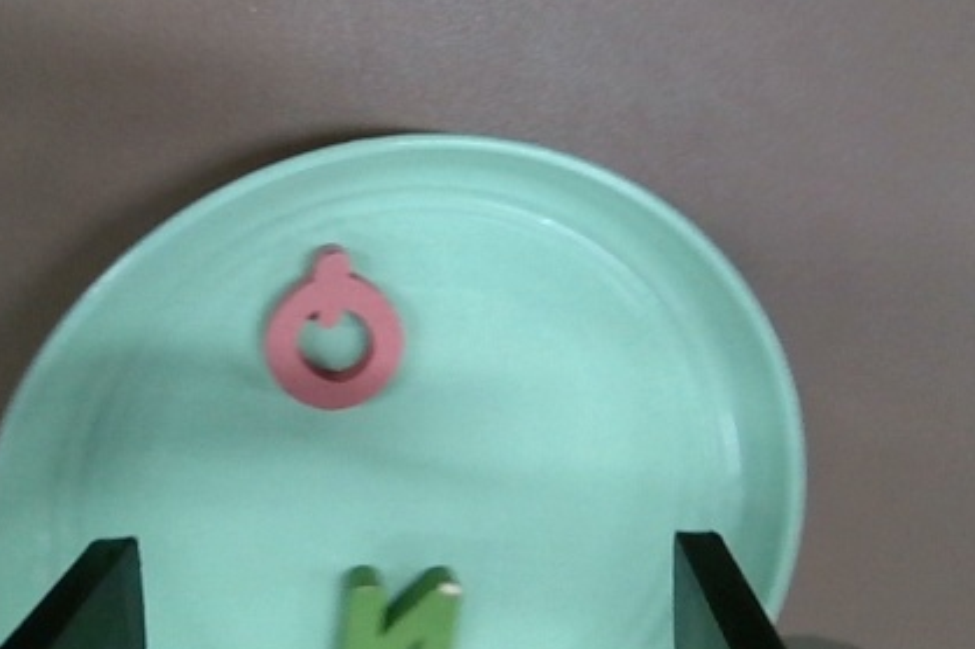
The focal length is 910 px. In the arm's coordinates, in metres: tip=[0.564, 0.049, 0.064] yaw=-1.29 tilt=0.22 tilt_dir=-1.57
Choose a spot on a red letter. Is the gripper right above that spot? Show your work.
Red letter: pixel (337, 344)
Going straight down, the gripper lands at: (366, 413)
Error right in the picture ~ -0.007 m
Error up in the picture ~ 0.019 m
Picture right, in the arm's axes = (cos(yaw), sin(yaw)) = (cos(-1.29), sin(-1.29)) = (0.277, -0.961)
Picture up, in the arm's axes = (-sin(yaw), cos(yaw)) = (0.961, 0.277)
Move = error right * picture right + error up * picture up = -0.007 * (0.277, -0.961) + 0.019 * (0.961, 0.277) = (0.016, 0.012) m
Goal = tip + move = (0.564, 0.049) + (0.016, 0.012) = (0.580, 0.061) m
Length of the move = sqrt(0.016**2 + 0.012**2) = 0.02000 m
Lined up (within 0.02 m)? 0.02000 >= 0.02, so no
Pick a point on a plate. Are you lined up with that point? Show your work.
Plate: pixel (651, 335)
Going straight down, the gripper lands at: (366, 413)
Error right in the picture ~ 0.076 m
Error up in the picture ~ 0.015 m
Picture right, in the arm's axes = (cos(yaw), sin(yaw)) = (cos(-1.29), sin(-1.29)) = (0.277, -0.961)
Picture up, in the arm's axes = (-sin(yaw), cos(yaw)) = (0.961, 0.277)
Move = error right * picture right + error up * picture up = 0.076 * (0.277, -0.961) + 0.015 * (0.961, 0.277) = (0.035, -0.069) m
Goal = tip + move = (0.564, 0.049) + (0.035, -0.069) = (0.599, -0.020) m
Length of the move = sqrt(0.035**2 + (-0.069)**2) = 0.077 m
Lined up (within 0.02 m)? 0.077 >= 0.02, so no
